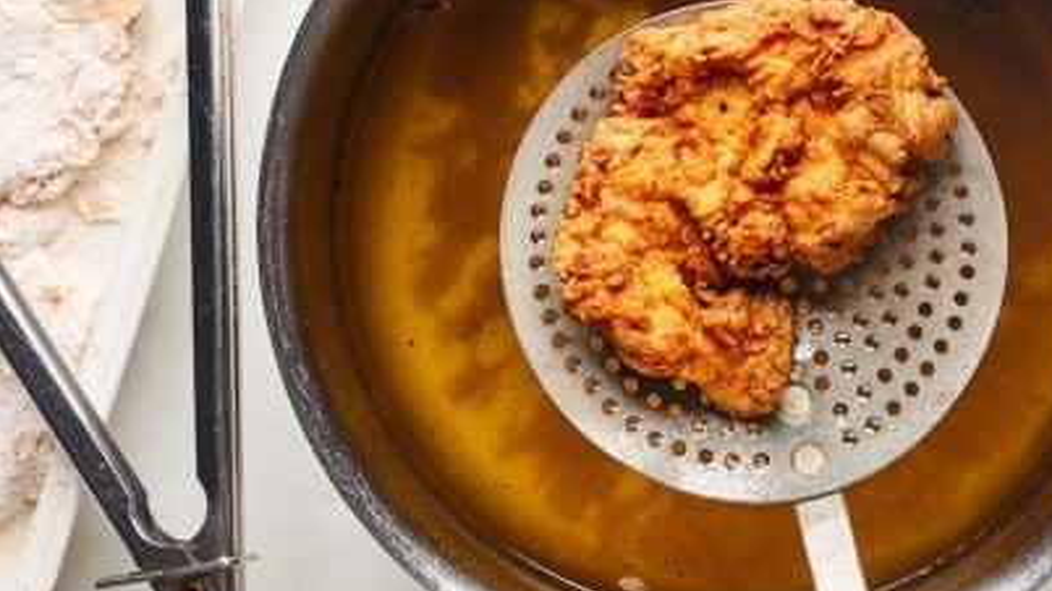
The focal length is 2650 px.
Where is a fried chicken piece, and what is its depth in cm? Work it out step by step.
Pixel: (744, 181)
Endpoints: (613, 343), (875, 14)
Apparent span = √((875 - 613)² + (343 - 14)²) = 421 px
Physical span ≈ 10.8 cm
Depth = focal length × physical span / apparent span = 2650 × 10.8 / 421 = 68.0 cm
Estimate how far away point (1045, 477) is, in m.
0.70
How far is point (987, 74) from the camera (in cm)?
71.2
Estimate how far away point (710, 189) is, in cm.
67.8
